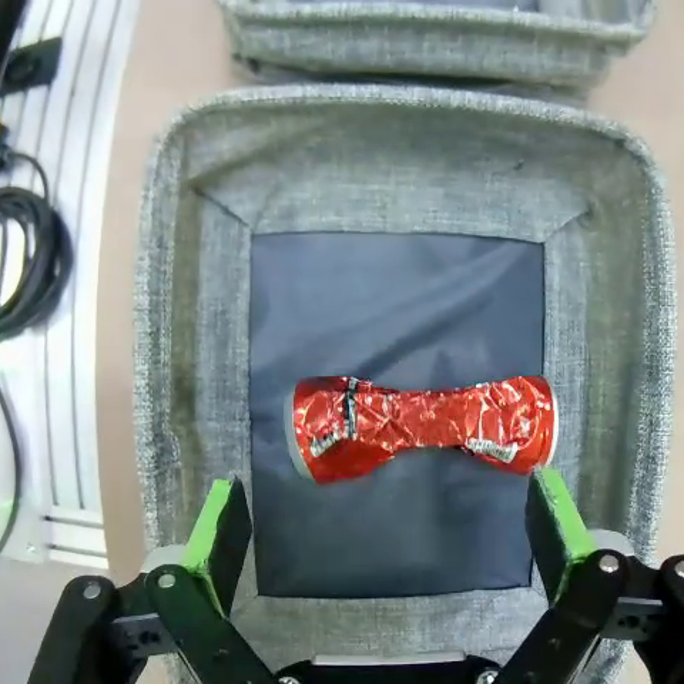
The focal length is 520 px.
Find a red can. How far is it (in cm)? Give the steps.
Location: (422, 423)
Edges: (292, 430), (556, 428)
Apparent size = √((556 - 292)² + (430 - 428)²) = 264 px
Real size ≈ 12.4 cm
Distance from the camera = focal length · real size / apparent size = 520 · 12.4 / 264 = 24.4 cm
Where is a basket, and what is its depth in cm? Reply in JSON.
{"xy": [408, 141], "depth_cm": 23.9}
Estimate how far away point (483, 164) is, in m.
0.26
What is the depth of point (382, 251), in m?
0.27
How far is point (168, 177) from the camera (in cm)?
19.5
